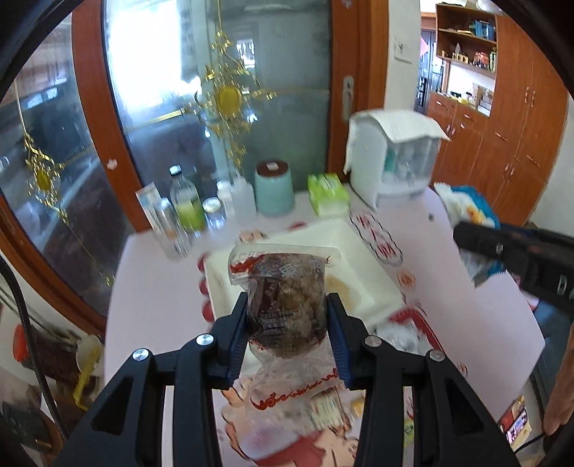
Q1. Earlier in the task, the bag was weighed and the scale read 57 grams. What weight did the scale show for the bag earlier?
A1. 57 grams

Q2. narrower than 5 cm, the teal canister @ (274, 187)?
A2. No.

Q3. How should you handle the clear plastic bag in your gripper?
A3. Grip it gently to avoid tearing it

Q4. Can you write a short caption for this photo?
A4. A black gripper holds a clear plastic bag of brown contents over a cluttered table by a window.

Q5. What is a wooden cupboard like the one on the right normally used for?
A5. Storing household items

